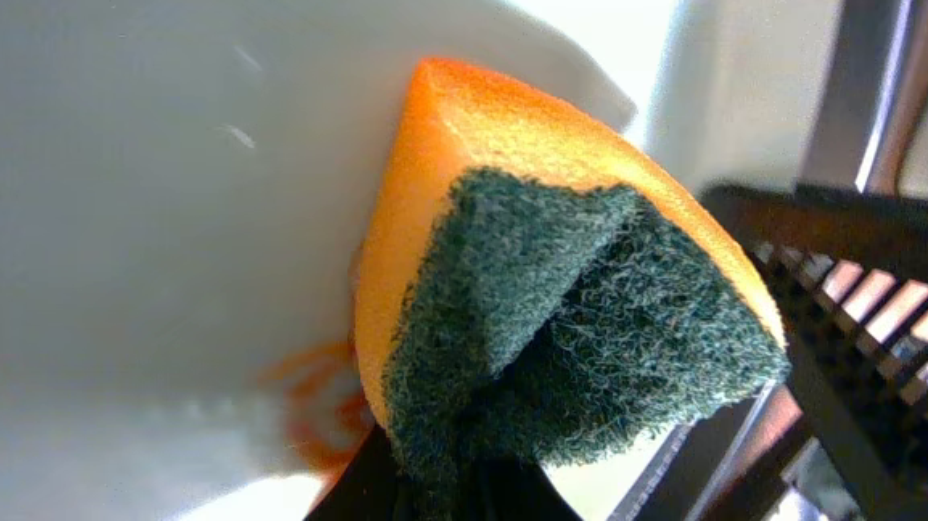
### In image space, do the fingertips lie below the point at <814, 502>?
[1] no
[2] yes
1

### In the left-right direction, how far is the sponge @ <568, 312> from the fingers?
Right by 18 mm.

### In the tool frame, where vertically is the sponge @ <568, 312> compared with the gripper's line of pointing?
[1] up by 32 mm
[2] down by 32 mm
1

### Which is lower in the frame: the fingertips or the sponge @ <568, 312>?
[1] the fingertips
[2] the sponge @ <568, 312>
1

